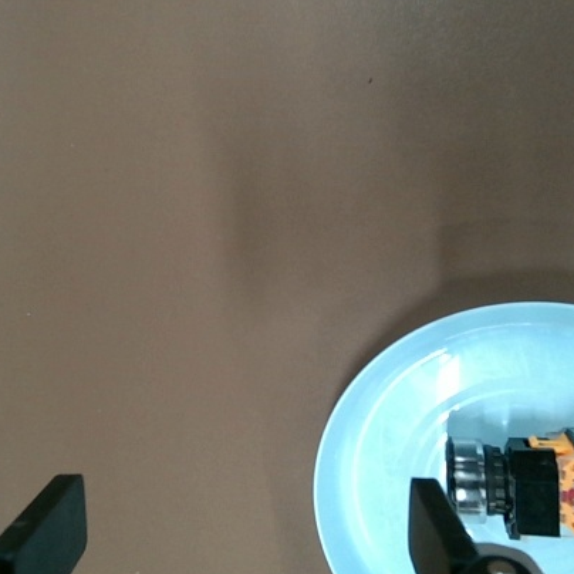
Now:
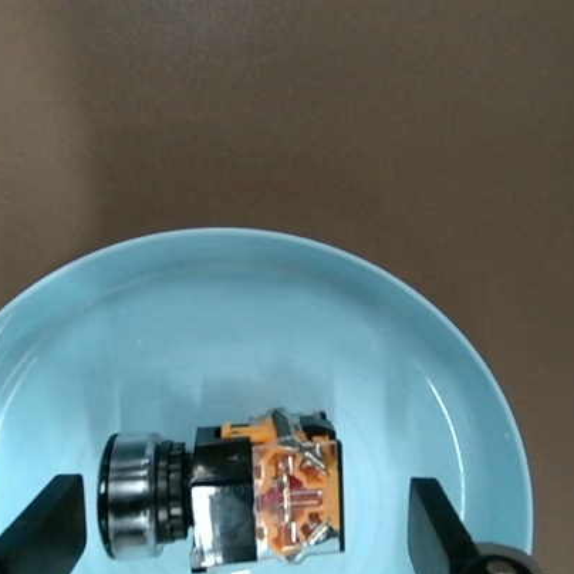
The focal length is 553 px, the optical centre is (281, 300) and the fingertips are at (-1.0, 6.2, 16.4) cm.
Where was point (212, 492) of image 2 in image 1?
[526, 485]
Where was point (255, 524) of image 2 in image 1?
[559, 511]
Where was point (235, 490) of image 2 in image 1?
[543, 486]
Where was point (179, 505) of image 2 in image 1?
[503, 491]
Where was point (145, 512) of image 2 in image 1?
[480, 493]
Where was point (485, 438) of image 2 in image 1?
out of view
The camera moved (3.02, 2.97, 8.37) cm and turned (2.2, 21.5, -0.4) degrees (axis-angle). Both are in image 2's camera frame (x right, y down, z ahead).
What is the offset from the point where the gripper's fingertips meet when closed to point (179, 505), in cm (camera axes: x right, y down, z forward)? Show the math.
Same point in image 1: (503, 491)
Lens distortion: small
With the camera's turn undone = (503, 491) rotated by (-2.2, -21.5, 0.4) degrees = (285, 501)
Disparity in x = 285 − 179 = 106 px
Pixels from centre = 285 − 281 = 4 px
Depth = (focal length × move right − pixels from centre × move ahead) ÷ disparity = (553 × 3.02 − 4 × 8.37) ÷ 106 = (1670.06 − 33.48) ÷ 106 = 1636.58 ÷ 106 = 15.4 cm
Right of the camera = (x − centre x) × depth ÷ focal length = (179 − 281) × 15.4 ÷ 553 = -2.8 cm
Down from the camera = (y − centre y) × depth ÷ focal length = (505 − 300) × 15.4 ÷ 553 = 5.7 cm
From the fingertips = (right, down, depth) − fingertips = (-2.8, 5.7, 15.4) − (-1.0, 6.2, 16.4) = (-1.8, -0.5, -1.0) cm
Would closing now pinch that exact spot? yes
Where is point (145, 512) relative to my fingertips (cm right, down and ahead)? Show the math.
Same point in image 1: (480, 493)
Lens distortion: small
With the camera's turn undone = (480, 493) rotated by (-2.2, -21.5, 0.4) degrees = (264, 506)
Disparity in x = 264 − 145 = 119 px
Pixels from centre = 264 − 281 = -17 px
Depth = (focal length × move right − pixels from centre × move ahead) ÷ disparity = (553 × 3.02 − (-17) × 8.37) ÷ 119 = (1670.06 − (-142.29)) ÷ 119 = 1812.35 ÷ 119 = 15.2 cm
Right of the camera = (x − centre x) × depth ÷ focal length = (145 − 281) × 15.2 ÷ 553 = -3.7 cm
Down from the camera = (y − centre y) × depth ÷ focal length = (512 − 300) × 15.2 ÷ 553 = 5.8 cm
From the fingertips = (right, down, depth) − fingertips = (-3.7, 5.8, 15.2) − (-1.0, 6.2, 16.4) = (-2.7, -0.4, -1.2) cm
Would closing now pinch that exact spot? maybe
